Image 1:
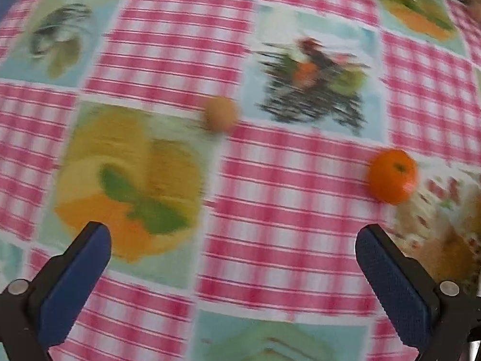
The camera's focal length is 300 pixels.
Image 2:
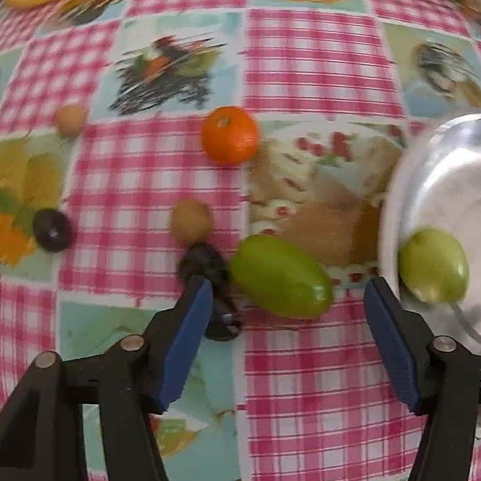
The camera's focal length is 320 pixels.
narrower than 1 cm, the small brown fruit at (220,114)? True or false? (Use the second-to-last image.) False.
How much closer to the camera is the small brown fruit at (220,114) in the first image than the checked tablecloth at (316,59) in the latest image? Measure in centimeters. 4.8 cm.
